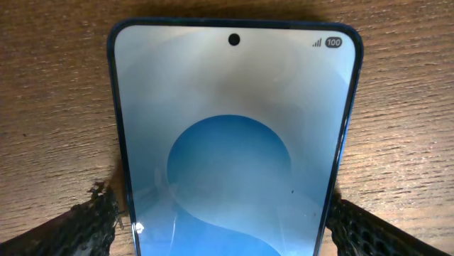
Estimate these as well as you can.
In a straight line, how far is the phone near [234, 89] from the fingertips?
About 0.052 metres
